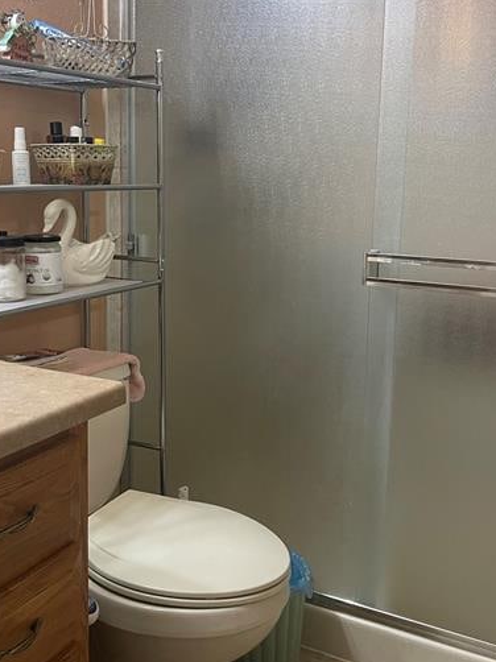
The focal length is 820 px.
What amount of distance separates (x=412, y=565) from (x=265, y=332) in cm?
65

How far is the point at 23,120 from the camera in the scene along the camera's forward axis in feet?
5.94

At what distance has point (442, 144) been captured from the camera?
1.74 meters

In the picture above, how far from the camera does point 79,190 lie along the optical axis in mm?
1733

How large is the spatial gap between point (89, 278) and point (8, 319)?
202 mm

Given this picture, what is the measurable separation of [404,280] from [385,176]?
0.24 metres

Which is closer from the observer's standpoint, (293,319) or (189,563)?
(189,563)

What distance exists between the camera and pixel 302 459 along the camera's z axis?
80.4 inches

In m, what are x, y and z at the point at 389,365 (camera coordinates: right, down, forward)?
(0.32, 0.08, 1.88)

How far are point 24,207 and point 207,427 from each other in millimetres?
737

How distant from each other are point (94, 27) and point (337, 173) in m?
0.70

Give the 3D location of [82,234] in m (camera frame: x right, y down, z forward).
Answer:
(-0.41, -0.24, 2.03)

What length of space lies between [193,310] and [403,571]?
32.0 inches

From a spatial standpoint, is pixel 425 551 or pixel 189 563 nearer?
pixel 189 563

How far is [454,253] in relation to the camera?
5.81 feet

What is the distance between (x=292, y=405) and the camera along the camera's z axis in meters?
2.02

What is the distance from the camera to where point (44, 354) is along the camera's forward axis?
5.94 feet

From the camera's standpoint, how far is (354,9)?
1787mm

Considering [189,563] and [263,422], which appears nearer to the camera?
[189,563]

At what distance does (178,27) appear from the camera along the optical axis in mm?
2014

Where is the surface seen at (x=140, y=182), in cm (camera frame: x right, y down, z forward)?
(-28, -39, 214)
